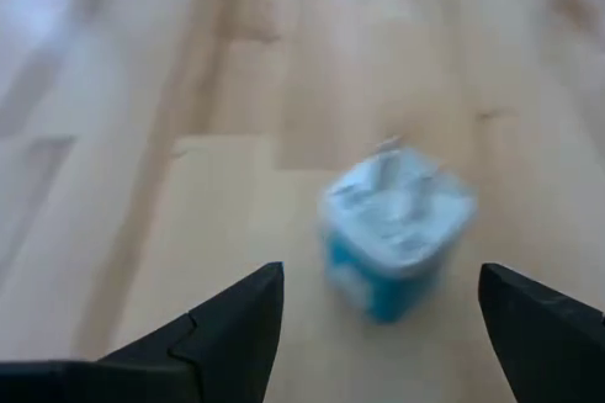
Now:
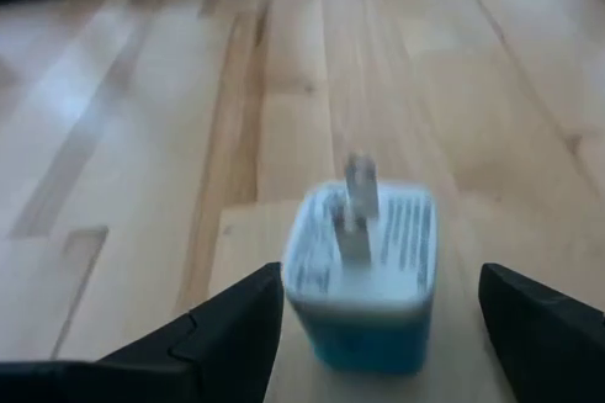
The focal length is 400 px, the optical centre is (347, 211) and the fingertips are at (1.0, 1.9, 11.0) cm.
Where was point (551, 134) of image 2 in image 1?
[467, 108]
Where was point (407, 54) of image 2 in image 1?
[364, 18]
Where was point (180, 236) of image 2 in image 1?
[137, 154]
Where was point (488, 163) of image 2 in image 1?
[409, 124]
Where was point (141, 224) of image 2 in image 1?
[101, 140]
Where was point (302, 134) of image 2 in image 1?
[259, 79]
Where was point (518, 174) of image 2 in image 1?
[432, 137]
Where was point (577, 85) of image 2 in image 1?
[503, 69]
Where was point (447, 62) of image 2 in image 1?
[399, 30]
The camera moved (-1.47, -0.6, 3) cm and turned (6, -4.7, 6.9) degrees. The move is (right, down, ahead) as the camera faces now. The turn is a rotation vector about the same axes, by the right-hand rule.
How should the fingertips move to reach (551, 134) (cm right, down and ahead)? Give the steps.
Same point in image 1: (467, 108)
Lens distortion: small
Without the rotation = (467, 108) rotated by (-6, 4.7, -6.9) degrees = (489, 134)
Disparity in x = 489 - 551 = -62 px
Pixels from centre = 489 - 347 = 142 px
Depth = (focal length * move right - pixels from centre * move ahead) / disparity = (400 * (-1.47) - 142 * 3) / (-62) = (-588 - 426) / (-62) = -1014 / (-62) = 16.4 cm
Right of the camera = (x - centre x) * depth / focal length = (551 - 347) * 16.4 / 400 = 8.4 cm
Down from the camera = (y - centre y) * depth / focal length = (134 - 211) * 16.4 / 400 = -3.2 cm
From the fingertips = (right, down, depth) - fingertips = (8.4, -3.2, 16.4) - (1.0, 1.9, 11.0) = (7.4, -5.1, 5.4) cm
If I closed now, would that point be between the fingertips? no
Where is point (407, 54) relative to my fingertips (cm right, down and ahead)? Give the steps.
Same point in image 1: (364, 18)
Lens distortion: small
Without the rotation = (364, 18) rotated by (-6, 4.7, -6.9) degrees = (376, 64)
Disparity in x = 376 - 407 = -31 px
Pixels from centre = 376 - 347 = 29 px
Depth = (focal length * move right - pixels from centre * move ahead) / disparity = (400 * (-1.47) - 29 * 3) / (-31) = (-588 - 87) / (-31) = -675 / (-31) = 21.8 cm
Right of the camera = (x - centre x) * depth / focal length = (407 - 347) * 21.8 / 400 = 3.3 cm
Down from the camera = (y - centre y) * depth / focal length = (54 - 211) * 21.8 / 400 = -8.6 cm
From the fingertips = (right, down, depth) - fingertips = (3.3, -8.6, 21.8) - (1.0, 1.9, 11.0) = (2.3, -10.5, 10.8) cm
If I closed now, would that point be between the fingertips? no
